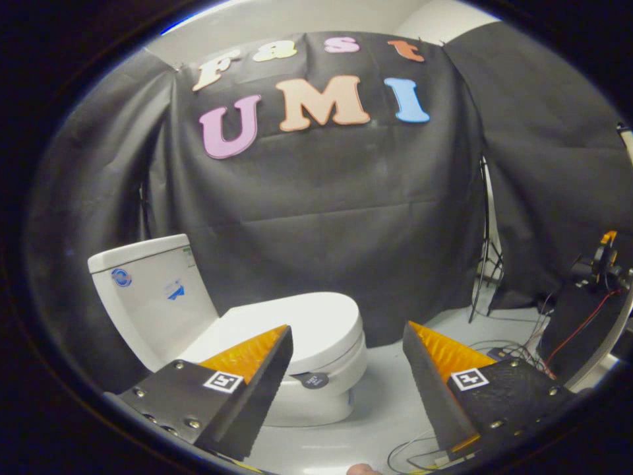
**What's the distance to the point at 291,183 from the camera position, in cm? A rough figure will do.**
84

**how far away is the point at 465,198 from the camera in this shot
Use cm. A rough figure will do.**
78

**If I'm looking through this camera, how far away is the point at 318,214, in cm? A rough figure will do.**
85

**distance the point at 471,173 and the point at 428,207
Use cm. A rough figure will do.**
33

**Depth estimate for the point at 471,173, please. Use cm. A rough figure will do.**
77

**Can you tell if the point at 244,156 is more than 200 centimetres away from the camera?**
No.

